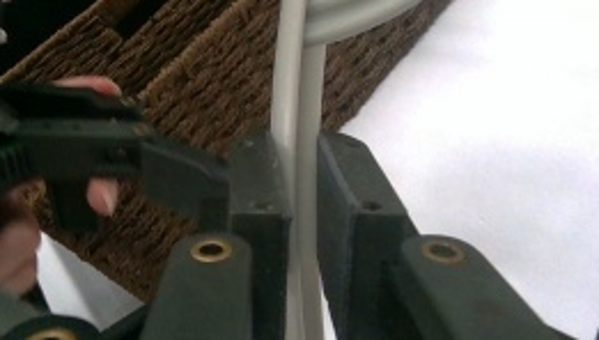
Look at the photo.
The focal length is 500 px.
The distance between the lens and pixel (462, 53) is 34.2 centimeters.
Between pixel (588, 102) and pixel (329, 3), the more distant from the lens is pixel (588, 102).
From the viewpoint of this photo, pixel (354, 10) is 8.9 centimeters away.
